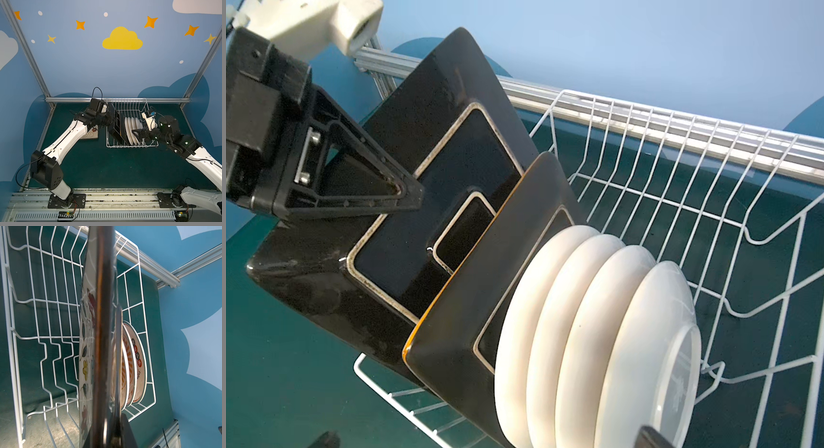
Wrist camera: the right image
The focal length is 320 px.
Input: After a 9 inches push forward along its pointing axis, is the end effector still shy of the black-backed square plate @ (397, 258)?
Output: nope
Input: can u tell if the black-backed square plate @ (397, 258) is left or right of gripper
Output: left
